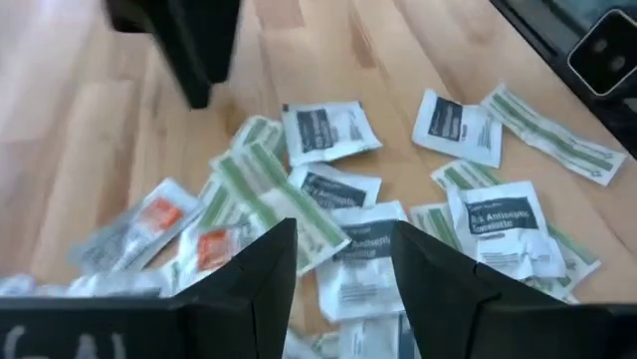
How far from the camera would you say the packets at 328,130 is in millimeters? No need to be exact. Reply in plain English.
Answer:
In camera coordinates, the packets at 328,130 has a depth of 210 mm.
Okay, the surface at 455,259 versus the surface at 548,160: which one's closer to the camera? Reply in plain English.
Answer:
In the depth comparison of the surface at 455,259 and the surface at 548,160, the closer one is the surface at 455,259.
Estimate the distance that separates the packets at 328,130 and the surface at 222,41. (Unit: millimeters) No need to be exact. Reply in plain English.
Answer:
The distance from the packets at 328,130 to the surface at 222,41 is 91 mm.
Find the distance between the surface at 123,28 and the camera. (Unit: millimeters) No need to be exact. Reply in plain English.
Answer:
Looking through the camera, the surface at 123,28 is about 214 mm away.
distance from camera to the surface at 101,147 in millimeters? No need to be exact. Reply in plain English.
Answer:
From the viewpoint of this photo, the surface at 101,147 is 204 mm away.
distance camera the surface at 531,180
(Unit: millimeters) No need to be exact. Reply in plain English.
Answer:
From where the picture was taken, the surface at 531,180 is about 195 mm away.
In terms of distance to the camera, which is greater: the surface at 222,41 or the surface at 214,108? Reply in plain English.
Answer:
Of the pair the surface at 222,41 and the surface at 214,108, the one farther out is the surface at 214,108.
